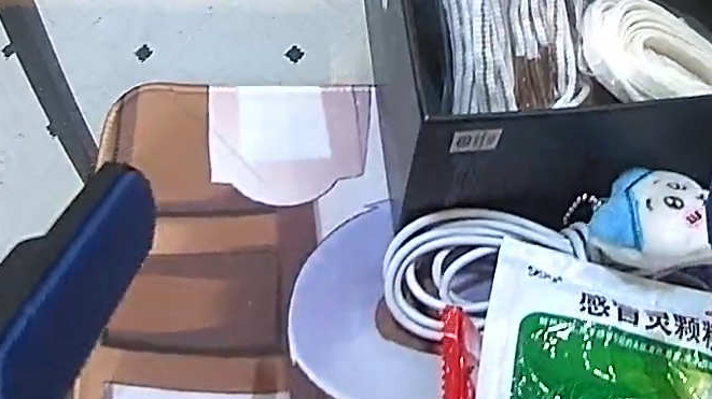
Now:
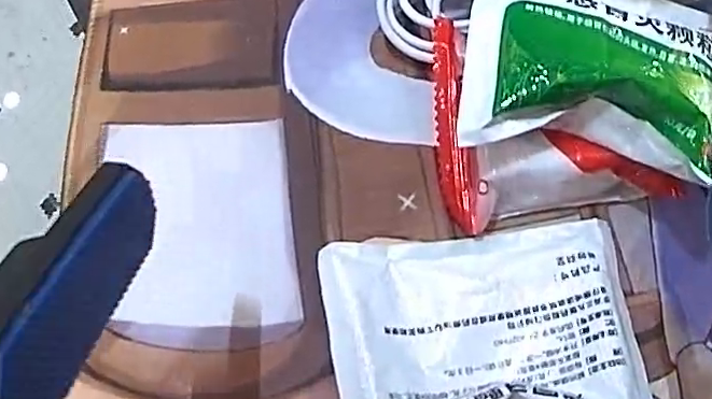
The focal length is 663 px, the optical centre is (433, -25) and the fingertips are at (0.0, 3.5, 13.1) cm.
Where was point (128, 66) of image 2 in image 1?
[127, 322]
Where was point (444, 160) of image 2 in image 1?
out of view
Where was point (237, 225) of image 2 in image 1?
out of view
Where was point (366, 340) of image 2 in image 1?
out of view
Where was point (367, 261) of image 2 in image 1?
out of view
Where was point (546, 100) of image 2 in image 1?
out of view
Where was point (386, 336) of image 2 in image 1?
out of view
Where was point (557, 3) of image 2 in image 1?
[571, 313]
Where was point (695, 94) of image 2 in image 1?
[696, 393]
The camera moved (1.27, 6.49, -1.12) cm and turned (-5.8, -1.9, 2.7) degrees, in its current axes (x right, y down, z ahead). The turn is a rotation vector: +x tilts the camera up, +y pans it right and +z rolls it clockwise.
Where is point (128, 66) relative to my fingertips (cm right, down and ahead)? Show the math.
Same point in image 1: (127, 322)
Lens distortion: too large to triangulate
Depth ~ 19.4 cm
Right of the camera ~ -9.7 cm
Down from the camera ~ 2.9 cm
From the fingertips = (right, down, depth) - fingertips = (-9.7, 2.9, 19.4) - (0.0, 3.5, 13.1) = (-9.7, -0.6, 6.3) cm
If I closed now, would that point be between the fingertips? no
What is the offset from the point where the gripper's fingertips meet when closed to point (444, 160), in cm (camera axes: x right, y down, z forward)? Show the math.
Same point in image 1: out of view, so can't triangulate
Depth ~ 17.5 cm
Right of the camera = (x - centre x) * depth / focal length = (444 - 433) * 17.5 / 663 = 0.3 cm
Down from the camera = (y - centre y) * depth / focal length = (160 - (-25)) * 17.5 / 663 = 4.9 cm
From the fingertips = (right, down, depth) - fingertips = (0.3, 4.9, 17.5) - (0.0, 3.5, 13.1) = (0.3, 1.4, 4.4) cm
If I closed now, would that point be between the fingertips? no
